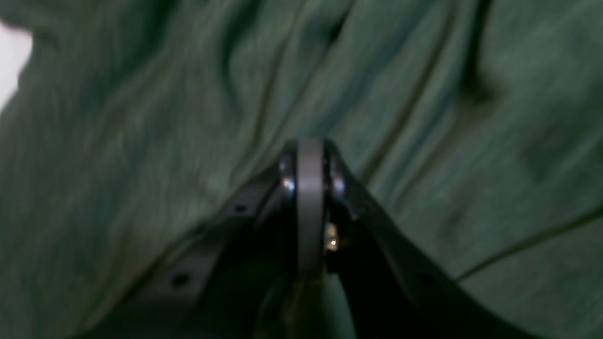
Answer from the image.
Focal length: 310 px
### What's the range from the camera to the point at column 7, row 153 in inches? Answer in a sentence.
I'd say 5.6 inches.

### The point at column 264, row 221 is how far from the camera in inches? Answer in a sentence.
Its depth is about 3.4 inches.

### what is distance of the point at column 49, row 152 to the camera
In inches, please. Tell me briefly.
5.6 inches.

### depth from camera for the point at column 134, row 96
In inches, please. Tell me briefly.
About 5.5 inches.

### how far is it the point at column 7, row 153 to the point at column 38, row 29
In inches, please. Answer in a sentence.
That's roughly 2.4 inches.

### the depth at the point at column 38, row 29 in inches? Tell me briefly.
6.0 inches or so.

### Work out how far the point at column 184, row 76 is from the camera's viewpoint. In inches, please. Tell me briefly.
5.5 inches.

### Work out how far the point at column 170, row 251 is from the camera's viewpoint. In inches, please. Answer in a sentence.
Its depth is about 5.3 inches.

